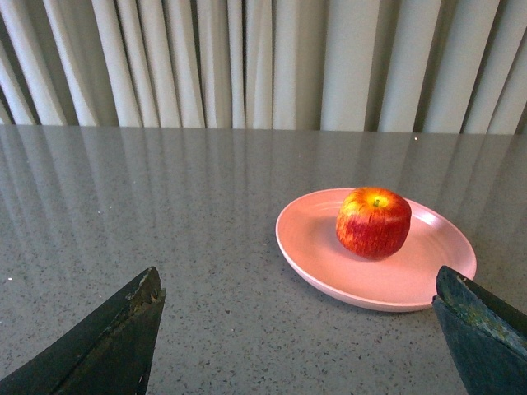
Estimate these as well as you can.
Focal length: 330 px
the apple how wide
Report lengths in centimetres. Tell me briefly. 6.6 centimeters
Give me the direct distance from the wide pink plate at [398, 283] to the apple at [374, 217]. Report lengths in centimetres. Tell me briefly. roughly 6.9 centimeters
